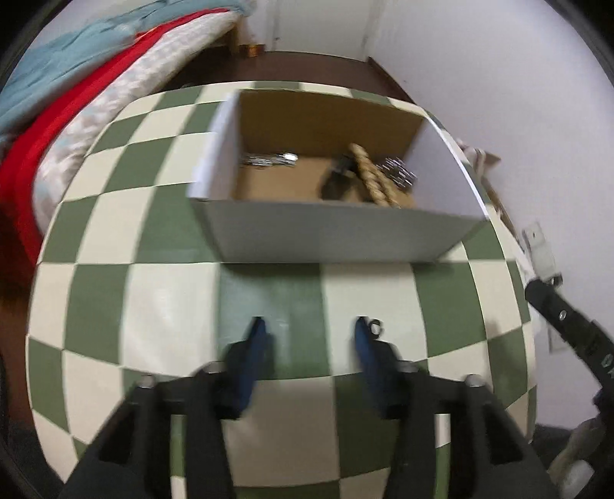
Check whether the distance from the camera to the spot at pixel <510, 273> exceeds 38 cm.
No
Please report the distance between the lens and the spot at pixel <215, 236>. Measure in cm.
12.7 cm
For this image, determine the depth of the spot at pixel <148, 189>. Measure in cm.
18.0 cm
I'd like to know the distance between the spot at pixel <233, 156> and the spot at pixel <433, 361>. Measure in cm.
22.3 cm
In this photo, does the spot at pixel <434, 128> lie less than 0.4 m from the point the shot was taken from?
Yes
